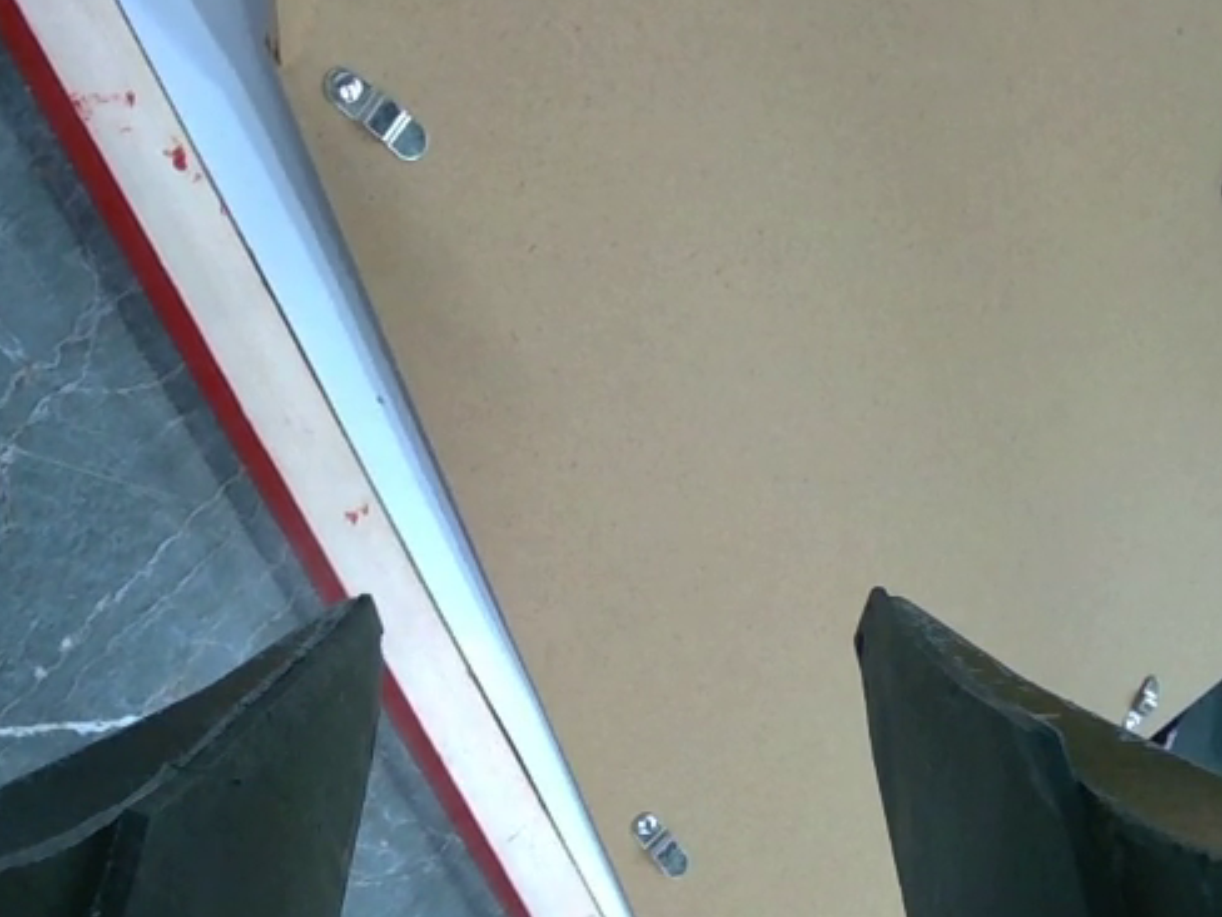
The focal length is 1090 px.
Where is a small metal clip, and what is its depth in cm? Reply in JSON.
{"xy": [364, 103], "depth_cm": 22.0}
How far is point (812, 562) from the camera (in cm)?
30.7
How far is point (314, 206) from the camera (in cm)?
22.1
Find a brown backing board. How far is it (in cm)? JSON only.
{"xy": [842, 316], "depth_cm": 29.8}
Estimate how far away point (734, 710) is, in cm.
29.9
